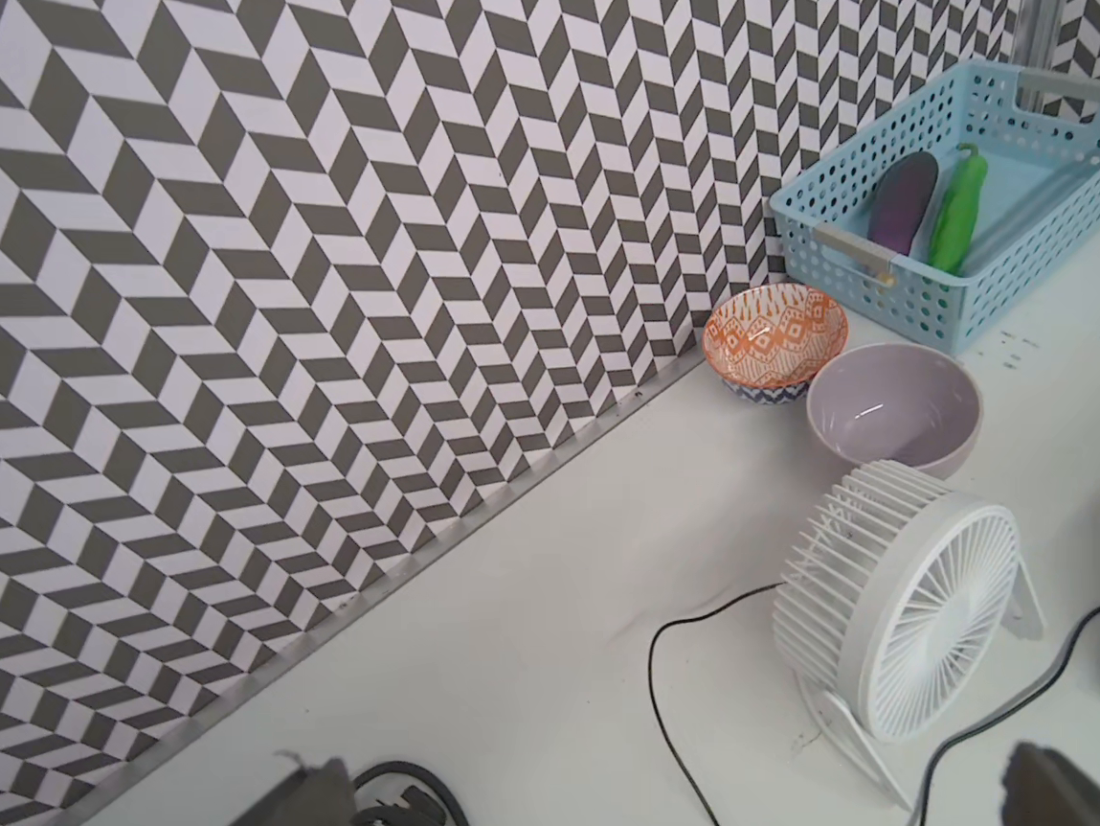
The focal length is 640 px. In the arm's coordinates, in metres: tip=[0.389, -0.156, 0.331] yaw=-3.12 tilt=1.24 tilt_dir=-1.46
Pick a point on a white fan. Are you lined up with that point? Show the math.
White fan: pixel (915, 599)
Where the gripper would land if it went straight down: below the image
Offset right in the image ≈ 0.101 m
Offset up in the image ≈ 0.117 m
Image right, in the arm's axes = (cos(yaw), sin(yaw)) = (cos(-3.12), sin(-3.12)) = (-1.000, -0.022)
Image up, in the arm's axes = (-sin(yaw), cos(yaw)) = (0.022, -1.000)
Move = offset right · image right + offset up · image up = 0.101 · (-1.000, -0.022) + 0.117 · (0.022, -1.000) = (-0.098, -0.119) m
New position = tip + move = (0.389, -0.156) + (-0.098, -0.119) = (0.291, -0.275) m
Length of the move = √((-0.098)² + (-0.119)²) = 0.154 m
Lined up (within 0.02 m)? 0.154 ≥ 0.02, so no
